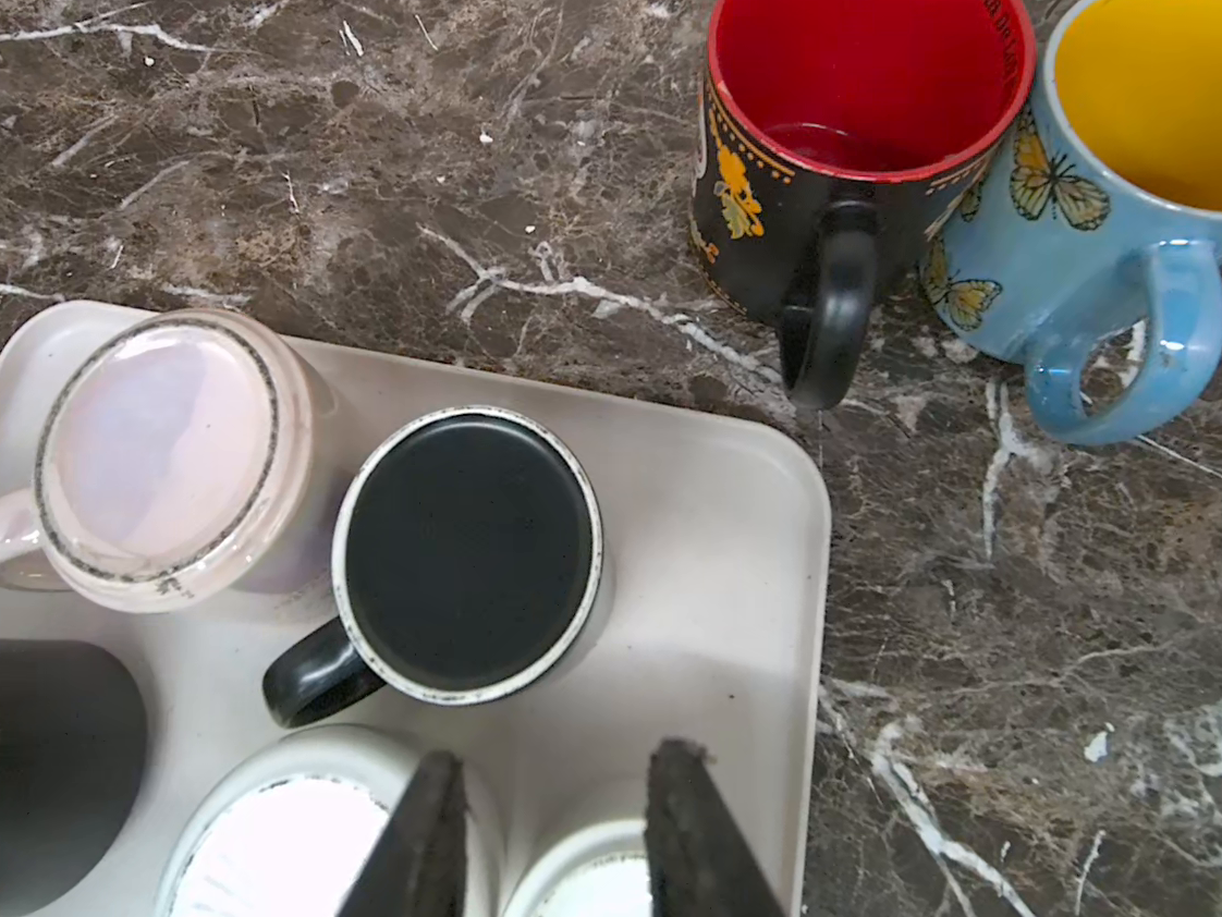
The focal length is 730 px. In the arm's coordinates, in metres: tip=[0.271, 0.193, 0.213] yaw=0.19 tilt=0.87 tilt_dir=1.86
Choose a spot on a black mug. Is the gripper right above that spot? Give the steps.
Black mug: at (467, 534)
Spot straight below the gripper: (612, 721)
Offset right in the picture ≈ -0.036 m
Offset up in the picture ≈ 0.050 m
Picture right, in the arm's axes = (cos(yaw), sin(yaw)) = (cos(0.19), sin(0.19)) = (0.982, 0.189)
Picture up, in the arm's axes = (-sin(yaw), cos(yaw)) = (-0.189, 0.982)
Move = offset right × picture right + offset up × picture up = -0.036 × (0.982, 0.189) + 0.050 × (-0.189, 0.982) = (-0.045, 0.042) m
Target = tip + move = (0.271, 0.193) + (-0.045, 0.042) = (0.226, 0.235) m
Length of the move = √((-0.045)² + 0.042²) = 0.062 m
Lined up (within 0.02 m)? 0.062 ≥ 0.02, so no
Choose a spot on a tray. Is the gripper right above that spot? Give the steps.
Tray: at (700, 665)
Spot straight below the gripper: (612, 721)
Offset right in the picture ≈ 0.034 m
Offset up in the picture ≈ 0.018 m
Picture right, in the arm's axes = (cos(yaw), sin(yaw)) = (cos(0.19), sin(0.19)) = (0.982, 0.189)
Picture up, in the arm's axes = (-sin(yaw), cos(yaw)) = (-0.189, 0.982)
Move = offset right × picture right + offset up × picture up = 0.034 × (0.982, 0.189) + 0.018 × (-0.189, 0.982) = (0.030, 0.024) m
Target = tip + move = (0.271, 0.193) + (0.030, 0.024) = (0.301, 0.217) m
Length of the move = √(0.030² + 0.024²) = 0.038 m
Lined up (within 0.02 m)? 0.038 ≥ 0.02, so no
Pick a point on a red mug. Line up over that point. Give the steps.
Red mug: at (867, 44)
Spot straight below the gripper: (612, 721)
Offset right in the picture ≈ 0.115 m
Offset up in the picture ≈ 0.237 m
Picture right, in the arm's axes = (cos(yaw), sin(yaw)) = (cos(0.19), sin(0.19)) = (0.982, 0.189)
Picture up, in the arm's axes = (-sin(yaw), cos(yaw)) = (-0.189, 0.982)
Move = offset right × picture right + offset up × picture up = 0.115 × (0.982, 0.189) + 0.237 × (-0.189, 0.982) = (0.068, 0.254) m
Target = tip + move = (0.271, 0.193) + (0.068, 0.254) = (0.339, 0.447) m
Length of the move = √(0.068² + 0.254²) = 0.263 m
Already lined up (within 0.02 m)? 0.263 ≥ 0.02, so no
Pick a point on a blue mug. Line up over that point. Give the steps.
Blue mug: at (1180, 139)
Spot straight below the gripper: (612, 721)
Offset right in the picture ≈ 0.215 m
Offset up in the picture ≈ 0.182 m
Picture right, in the arm's axes = (cos(yaw), sin(yaw)) = (cos(0.19), sin(0.19)) = (0.982, 0.189)
Picture up, in the arm's axes = (-sin(yaw), cos(yaw)) = (-0.189, 0.982)
Move = offset right × picture right + offset up × picture up = 0.215 × (0.982, 0.189) + 0.182 × (-0.189, 0.982) = (0.177, 0.219) m
Target = tip + move = (0.271, 0.193) + (0.177, 0.219) = (0.448, 0.412) m
Length of the move = √(0.177² + 0.219²) = 0.282 m
Already lined up (within 0.02 m)? 0.282 ≥ 0.02, so no
